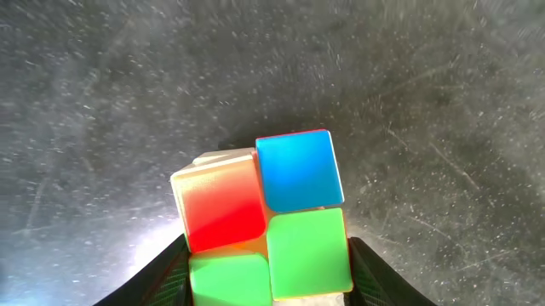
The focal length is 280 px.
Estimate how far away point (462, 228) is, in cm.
14.0
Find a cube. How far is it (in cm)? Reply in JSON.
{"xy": [298, 164], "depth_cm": 9.0}
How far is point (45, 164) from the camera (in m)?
0.14
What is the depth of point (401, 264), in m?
0.14
